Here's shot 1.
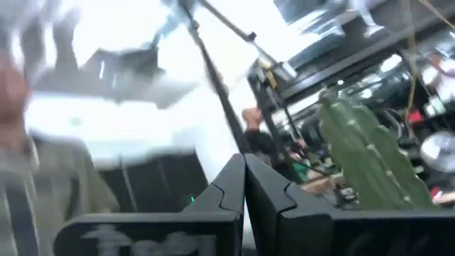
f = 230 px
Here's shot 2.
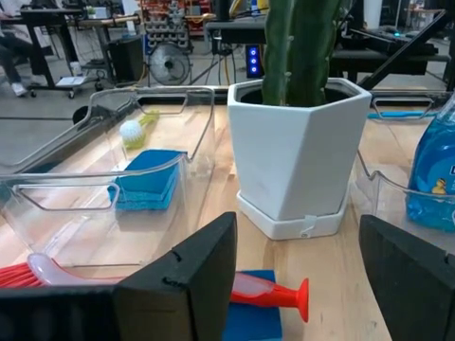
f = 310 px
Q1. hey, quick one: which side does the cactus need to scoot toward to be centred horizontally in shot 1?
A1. left

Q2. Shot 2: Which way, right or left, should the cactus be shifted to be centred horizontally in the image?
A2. left

